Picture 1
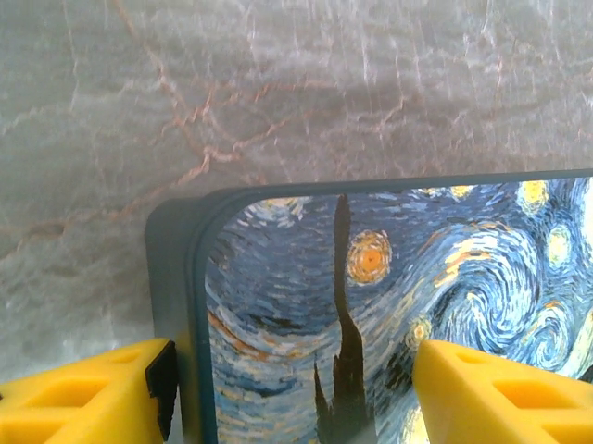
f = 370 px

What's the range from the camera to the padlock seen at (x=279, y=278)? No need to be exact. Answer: 0.07m.
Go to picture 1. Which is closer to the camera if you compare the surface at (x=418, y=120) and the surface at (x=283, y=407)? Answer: The surface at (x=283, y=407).
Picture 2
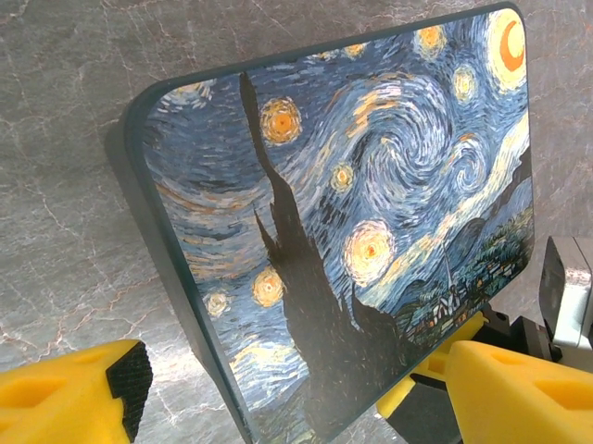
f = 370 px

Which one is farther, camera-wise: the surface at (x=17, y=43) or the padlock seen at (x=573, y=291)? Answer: The padlock seen at (x=573, y=291).
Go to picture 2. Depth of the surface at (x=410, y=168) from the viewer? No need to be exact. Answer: 0.13m.
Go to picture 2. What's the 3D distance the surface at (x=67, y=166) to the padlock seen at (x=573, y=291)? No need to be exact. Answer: 0.21m.
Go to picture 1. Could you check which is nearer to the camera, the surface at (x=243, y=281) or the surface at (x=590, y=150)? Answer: The surface at (x=243, y=281).
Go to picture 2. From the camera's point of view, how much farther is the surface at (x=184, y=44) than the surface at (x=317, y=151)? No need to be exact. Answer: 0.05m.
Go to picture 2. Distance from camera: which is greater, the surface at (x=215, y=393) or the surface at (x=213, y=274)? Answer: The surface at (x=215, y=393).
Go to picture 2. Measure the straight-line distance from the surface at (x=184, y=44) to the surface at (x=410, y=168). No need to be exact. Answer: 0.11m.
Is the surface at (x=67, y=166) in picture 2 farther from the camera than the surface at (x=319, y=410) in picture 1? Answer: Yes.
